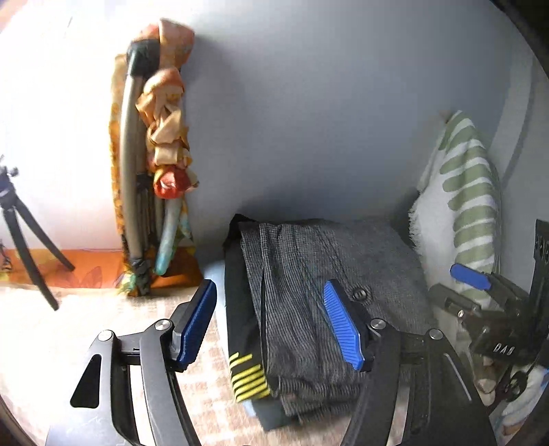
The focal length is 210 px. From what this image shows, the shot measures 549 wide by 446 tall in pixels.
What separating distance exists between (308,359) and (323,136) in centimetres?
26.6

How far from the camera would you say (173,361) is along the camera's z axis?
0.193 ft

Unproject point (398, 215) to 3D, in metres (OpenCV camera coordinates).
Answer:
(0.317, -0.031, 0.457)

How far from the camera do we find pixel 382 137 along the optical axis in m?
0.294

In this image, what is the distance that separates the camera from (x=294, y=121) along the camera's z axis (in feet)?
0.788

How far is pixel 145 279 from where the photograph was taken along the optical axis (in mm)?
225

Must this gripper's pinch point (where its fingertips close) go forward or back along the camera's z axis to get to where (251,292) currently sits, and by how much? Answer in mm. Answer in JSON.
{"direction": "forward", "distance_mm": 91}

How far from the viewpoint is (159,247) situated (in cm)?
21.8

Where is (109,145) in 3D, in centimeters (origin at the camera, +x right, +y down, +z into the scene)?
(-17.9, -9.2, 17.0)

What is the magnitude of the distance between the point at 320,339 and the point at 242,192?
20.8 cm

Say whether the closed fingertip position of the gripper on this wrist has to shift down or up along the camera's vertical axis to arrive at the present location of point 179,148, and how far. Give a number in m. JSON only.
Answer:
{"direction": "up", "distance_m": 0.104}

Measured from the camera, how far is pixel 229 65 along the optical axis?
170 millimetres

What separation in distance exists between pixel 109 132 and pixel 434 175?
0.572m

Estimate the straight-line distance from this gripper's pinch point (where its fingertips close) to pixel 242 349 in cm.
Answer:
10.1

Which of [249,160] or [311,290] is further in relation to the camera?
[249,160]

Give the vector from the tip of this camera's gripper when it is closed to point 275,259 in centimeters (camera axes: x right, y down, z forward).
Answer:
(0.5, 0.2, 11.4)

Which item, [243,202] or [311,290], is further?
[243,202]

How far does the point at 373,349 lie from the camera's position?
62mm

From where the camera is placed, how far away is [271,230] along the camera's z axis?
267 millimetres

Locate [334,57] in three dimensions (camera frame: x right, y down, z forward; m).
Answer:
(0.078, -0.209, 0.188)

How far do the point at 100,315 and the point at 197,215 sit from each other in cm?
20.2

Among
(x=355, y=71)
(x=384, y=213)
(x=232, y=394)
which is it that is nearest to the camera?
(x=232, y=394)

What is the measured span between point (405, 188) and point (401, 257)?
0.267 m

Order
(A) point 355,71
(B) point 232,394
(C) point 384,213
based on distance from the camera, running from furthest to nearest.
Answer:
(C) point 384,213 > (A) point 355,71 > (B) point 232,394

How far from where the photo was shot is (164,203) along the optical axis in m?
0.199

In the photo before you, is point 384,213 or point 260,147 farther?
point 384,213

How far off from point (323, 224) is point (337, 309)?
19.6cm
